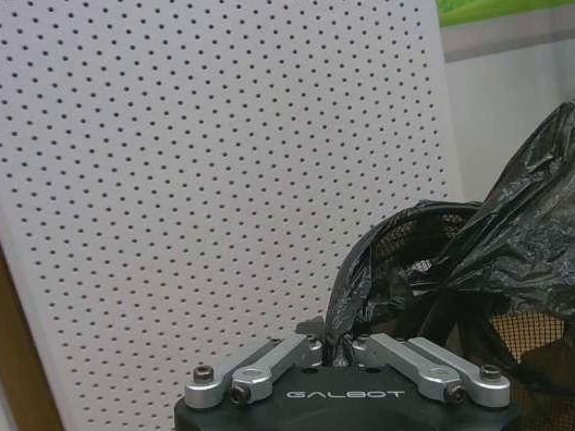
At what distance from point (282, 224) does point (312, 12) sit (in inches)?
9.41

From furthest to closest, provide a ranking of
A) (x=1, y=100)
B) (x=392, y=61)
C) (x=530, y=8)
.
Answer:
1. (x=530, y=8)
2. (x=392, y=61)
3. (x=1, y=100)

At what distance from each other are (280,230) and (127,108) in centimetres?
21.0

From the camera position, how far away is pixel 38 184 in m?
0.461

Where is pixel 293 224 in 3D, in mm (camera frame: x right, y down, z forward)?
(7, 11, 504)

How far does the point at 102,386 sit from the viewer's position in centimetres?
49.4

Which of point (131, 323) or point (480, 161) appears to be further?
point (480, 161)

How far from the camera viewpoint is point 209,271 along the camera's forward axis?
0.496 metres

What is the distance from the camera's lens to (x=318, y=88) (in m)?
0.491

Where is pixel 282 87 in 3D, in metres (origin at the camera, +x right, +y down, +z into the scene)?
(-0.005, -0.142, 0.485)

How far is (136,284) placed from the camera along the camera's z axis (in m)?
0.486

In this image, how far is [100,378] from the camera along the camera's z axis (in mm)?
492

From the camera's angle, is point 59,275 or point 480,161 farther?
point 480,161

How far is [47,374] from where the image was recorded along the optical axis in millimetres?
484

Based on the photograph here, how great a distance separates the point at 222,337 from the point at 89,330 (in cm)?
14.7

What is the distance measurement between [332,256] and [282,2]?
11.43 inches

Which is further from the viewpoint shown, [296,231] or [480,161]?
[480,161]

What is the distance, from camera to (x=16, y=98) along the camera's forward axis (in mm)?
449

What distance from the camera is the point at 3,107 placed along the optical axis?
449 millimetres

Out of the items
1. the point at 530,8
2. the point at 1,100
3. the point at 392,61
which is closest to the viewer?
the point at 1,100

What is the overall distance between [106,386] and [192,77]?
0.363m

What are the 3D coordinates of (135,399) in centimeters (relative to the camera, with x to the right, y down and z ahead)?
(-17.8, 21.6, 50.1)

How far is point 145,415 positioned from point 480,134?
99.2 centimetres
